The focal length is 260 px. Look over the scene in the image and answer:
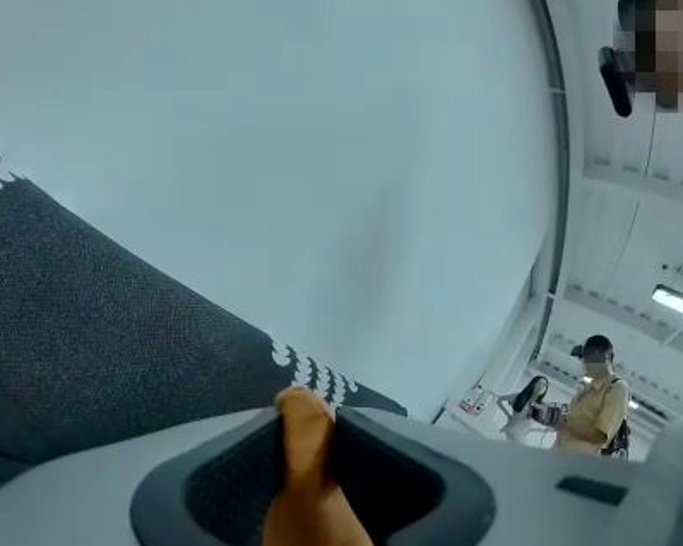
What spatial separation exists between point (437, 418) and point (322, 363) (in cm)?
116.9

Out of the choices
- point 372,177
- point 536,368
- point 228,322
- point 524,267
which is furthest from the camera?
point 536,368

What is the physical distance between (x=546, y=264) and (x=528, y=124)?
2058 millimetres

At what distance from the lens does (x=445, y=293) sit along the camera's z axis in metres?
0.911

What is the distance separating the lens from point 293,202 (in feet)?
1.416

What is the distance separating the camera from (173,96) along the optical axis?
264 millimetres

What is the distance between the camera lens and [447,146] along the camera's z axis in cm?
68.0

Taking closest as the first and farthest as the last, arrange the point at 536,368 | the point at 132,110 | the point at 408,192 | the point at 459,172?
the point at 132,110
the point at 408,192
the point at 459,172
the point at 536,368

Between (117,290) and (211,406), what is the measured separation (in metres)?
0.208

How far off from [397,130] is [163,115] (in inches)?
18.34

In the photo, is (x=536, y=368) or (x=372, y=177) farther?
(x=536, y=368)

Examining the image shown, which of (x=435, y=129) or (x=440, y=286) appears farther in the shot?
(x=440, y=286)

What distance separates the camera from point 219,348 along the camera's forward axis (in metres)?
0.338

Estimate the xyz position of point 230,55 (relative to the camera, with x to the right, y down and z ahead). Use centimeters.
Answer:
(-15.0, -32.0, 29.1)

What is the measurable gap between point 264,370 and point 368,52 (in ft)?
2.077

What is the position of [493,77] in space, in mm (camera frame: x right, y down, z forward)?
(581, -720, 778)

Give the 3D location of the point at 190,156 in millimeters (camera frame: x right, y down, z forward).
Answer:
(-204, -165, 305)

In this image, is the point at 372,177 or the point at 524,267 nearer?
the point at 372,177

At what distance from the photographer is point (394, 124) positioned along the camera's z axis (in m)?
0.530

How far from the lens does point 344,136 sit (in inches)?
18.04

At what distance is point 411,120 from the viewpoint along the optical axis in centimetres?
56.1

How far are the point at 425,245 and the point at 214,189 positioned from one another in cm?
57.9

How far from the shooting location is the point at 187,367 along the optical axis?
0.967 ft
